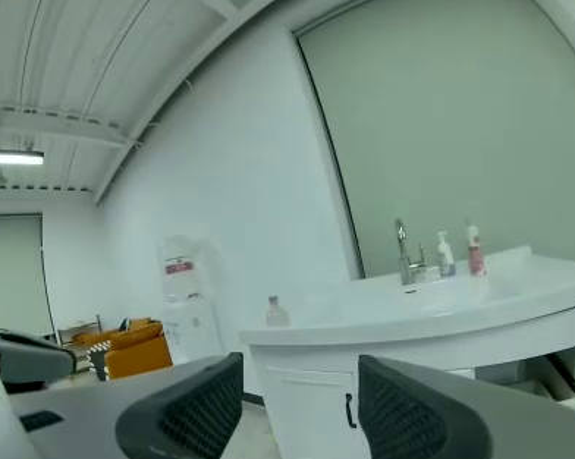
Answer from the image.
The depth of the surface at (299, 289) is 114 centimeters.
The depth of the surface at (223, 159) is 151 centimeters.
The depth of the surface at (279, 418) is 62 centimeters.
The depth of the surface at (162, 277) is 146 centimeters.
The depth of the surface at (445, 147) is 91 centimeters.
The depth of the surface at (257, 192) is 132 centimeters.
